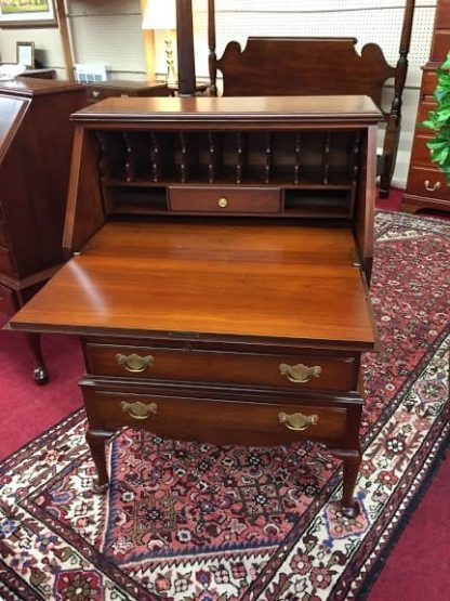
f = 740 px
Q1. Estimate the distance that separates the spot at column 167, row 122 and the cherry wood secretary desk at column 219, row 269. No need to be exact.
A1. 0.5 m.

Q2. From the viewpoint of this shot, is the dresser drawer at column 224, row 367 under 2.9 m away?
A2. Yes.

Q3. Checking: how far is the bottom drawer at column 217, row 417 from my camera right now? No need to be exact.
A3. 2.0 m.

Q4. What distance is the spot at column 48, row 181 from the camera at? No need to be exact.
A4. 2.7 m.

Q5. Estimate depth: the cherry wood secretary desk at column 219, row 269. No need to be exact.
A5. 2.1 m.

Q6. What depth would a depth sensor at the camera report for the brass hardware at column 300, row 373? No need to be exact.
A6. 1.9 m.

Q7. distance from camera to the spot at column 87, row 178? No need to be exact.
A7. 2.2 m.

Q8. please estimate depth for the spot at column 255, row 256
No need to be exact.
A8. 2.1 m.

